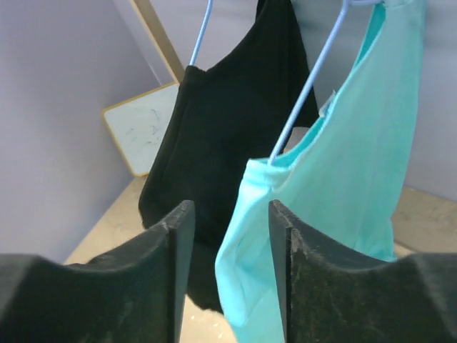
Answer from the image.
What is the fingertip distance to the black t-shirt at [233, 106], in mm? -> 199 mm
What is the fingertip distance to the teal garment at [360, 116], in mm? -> 207 mm
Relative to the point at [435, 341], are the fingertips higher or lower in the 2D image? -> higher
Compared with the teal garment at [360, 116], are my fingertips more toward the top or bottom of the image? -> bottom
